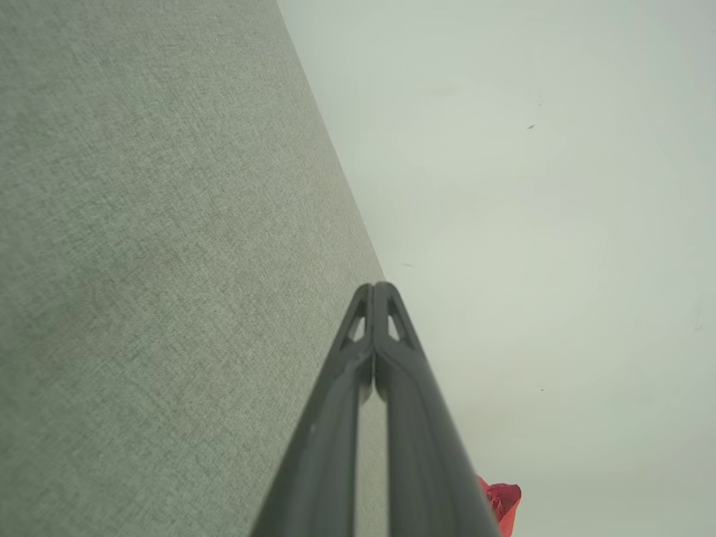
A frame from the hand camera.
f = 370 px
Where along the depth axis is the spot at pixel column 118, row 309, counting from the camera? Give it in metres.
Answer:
0.155m
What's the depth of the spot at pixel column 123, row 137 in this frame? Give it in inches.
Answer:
7.0in
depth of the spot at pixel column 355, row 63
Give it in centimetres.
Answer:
51.2cm
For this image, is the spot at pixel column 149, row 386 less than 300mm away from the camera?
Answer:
yes
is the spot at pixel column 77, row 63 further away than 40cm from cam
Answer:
no
